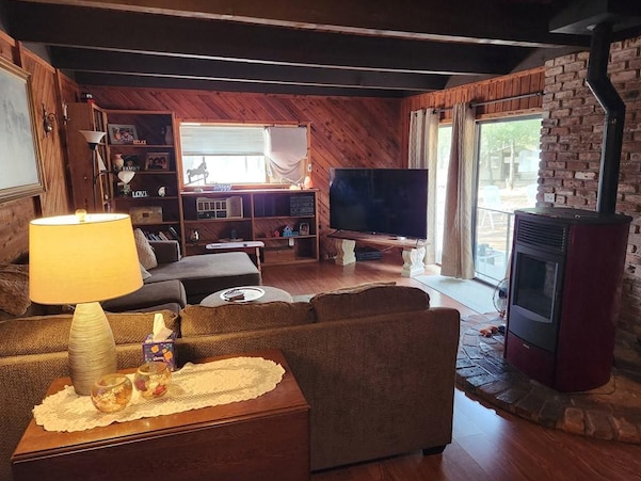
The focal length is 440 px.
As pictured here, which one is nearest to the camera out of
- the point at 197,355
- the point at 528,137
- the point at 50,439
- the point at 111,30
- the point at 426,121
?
the point at 50,439

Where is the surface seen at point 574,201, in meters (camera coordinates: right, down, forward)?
(2.07, -0.32, 3.56)

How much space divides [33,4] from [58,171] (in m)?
1.40

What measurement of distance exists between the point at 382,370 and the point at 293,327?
48 centimetres

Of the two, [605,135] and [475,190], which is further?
[475,190]

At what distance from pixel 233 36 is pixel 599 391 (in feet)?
11.7

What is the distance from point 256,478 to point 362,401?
27.1 inches

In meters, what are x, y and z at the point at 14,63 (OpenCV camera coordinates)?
(-2.11, -1.22, 3.06)

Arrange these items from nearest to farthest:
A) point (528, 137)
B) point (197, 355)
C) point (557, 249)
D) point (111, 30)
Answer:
point (197, 355), point (557, 249), point (111, 30), point (528, 137)

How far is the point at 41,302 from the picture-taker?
148cm

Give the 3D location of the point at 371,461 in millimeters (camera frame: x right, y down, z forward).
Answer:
(257, 1106, 2183)

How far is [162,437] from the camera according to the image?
4.56 feet

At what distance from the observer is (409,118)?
20.9 feet

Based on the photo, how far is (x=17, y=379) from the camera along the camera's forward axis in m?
1.69

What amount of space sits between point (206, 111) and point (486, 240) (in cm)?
389

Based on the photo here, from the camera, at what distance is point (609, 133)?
9.56 feet

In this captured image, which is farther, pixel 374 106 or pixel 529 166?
pixel 374 106

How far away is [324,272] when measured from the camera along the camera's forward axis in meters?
5.80

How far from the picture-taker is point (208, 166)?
597 cm

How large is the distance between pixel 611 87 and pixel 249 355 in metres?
2.91

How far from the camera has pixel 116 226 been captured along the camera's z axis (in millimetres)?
1537

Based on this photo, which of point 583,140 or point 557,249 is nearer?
point 557,249

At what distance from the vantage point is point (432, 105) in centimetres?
575
